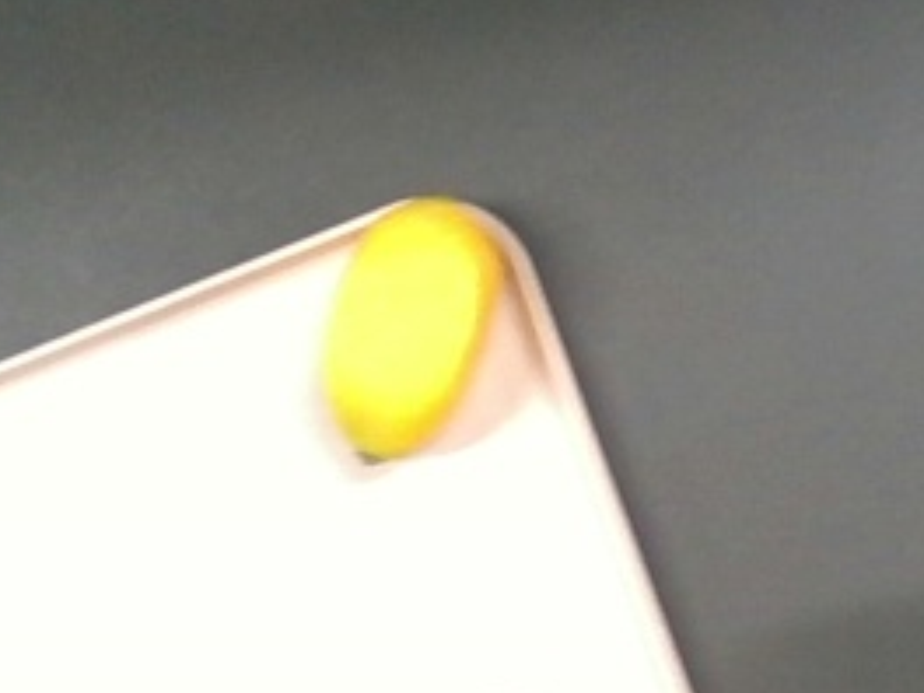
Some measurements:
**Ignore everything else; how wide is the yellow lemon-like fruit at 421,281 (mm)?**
Roughly 46 millimeters

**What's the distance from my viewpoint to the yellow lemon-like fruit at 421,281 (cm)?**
Roughly 40.4 centimeters

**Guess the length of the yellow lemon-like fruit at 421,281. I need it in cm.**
Roughly 8.2 centimeters

